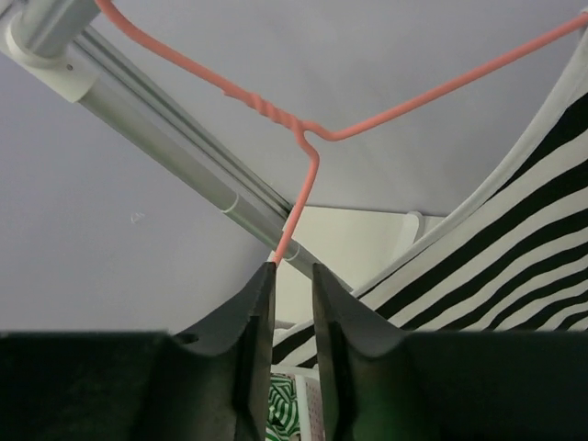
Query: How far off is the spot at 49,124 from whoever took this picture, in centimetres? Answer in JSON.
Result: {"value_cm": 51.9}
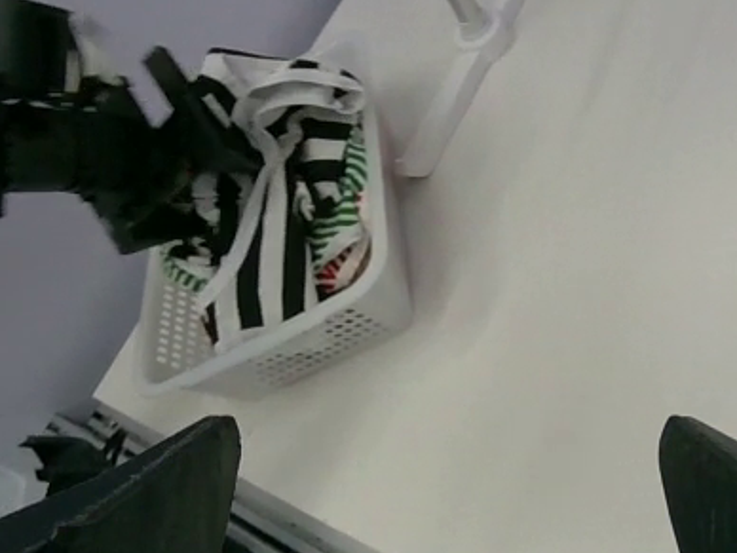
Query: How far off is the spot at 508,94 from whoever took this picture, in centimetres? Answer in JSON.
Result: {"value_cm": 74.3}
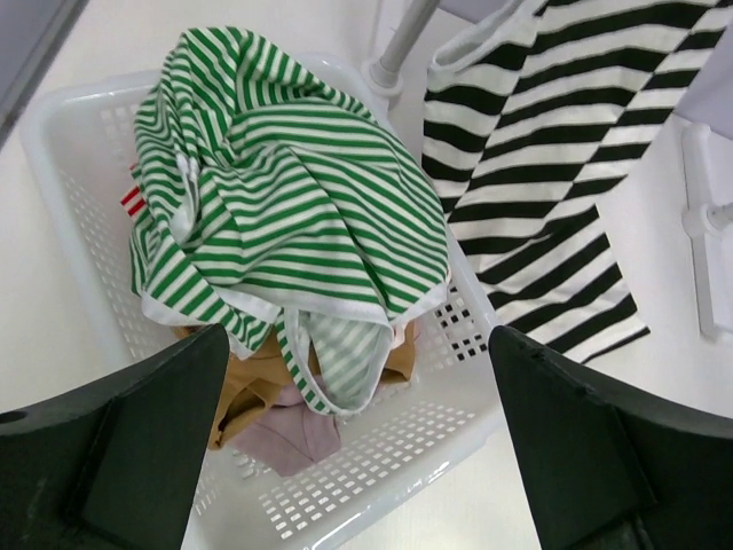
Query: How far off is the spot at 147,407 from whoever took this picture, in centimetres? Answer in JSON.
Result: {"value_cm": 9.3}
